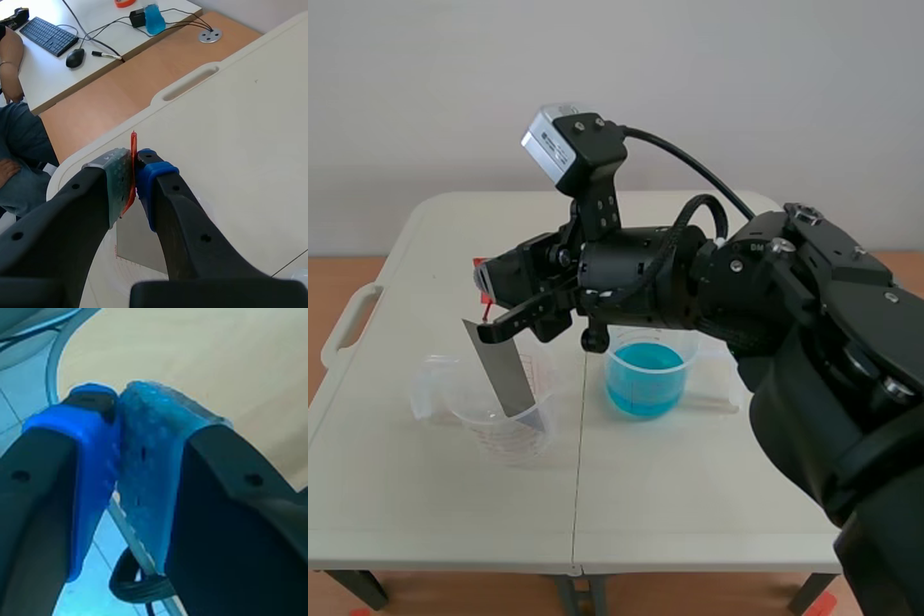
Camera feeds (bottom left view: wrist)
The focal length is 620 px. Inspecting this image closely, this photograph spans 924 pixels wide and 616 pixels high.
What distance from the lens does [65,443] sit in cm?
10.3

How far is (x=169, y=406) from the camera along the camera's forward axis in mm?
120

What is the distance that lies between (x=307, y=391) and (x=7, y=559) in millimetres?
363

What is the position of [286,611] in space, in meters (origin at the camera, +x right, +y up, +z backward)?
(0.016, -0.019, -0.083)

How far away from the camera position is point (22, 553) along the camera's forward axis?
7.8cm

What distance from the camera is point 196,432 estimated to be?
0.360 feet

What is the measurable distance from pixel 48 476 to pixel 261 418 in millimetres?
335

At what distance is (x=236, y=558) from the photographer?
95mm

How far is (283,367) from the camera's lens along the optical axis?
41.0 cm

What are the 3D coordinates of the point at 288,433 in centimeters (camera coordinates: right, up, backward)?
(8.5, 1.9, -41.9)

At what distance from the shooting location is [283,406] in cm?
41.5

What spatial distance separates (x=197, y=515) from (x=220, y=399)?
313 mm

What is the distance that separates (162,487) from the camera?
4.64 inches

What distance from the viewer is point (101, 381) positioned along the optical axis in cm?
40.6

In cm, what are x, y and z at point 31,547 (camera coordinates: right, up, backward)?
(-1.6, -1.1, -8.3)
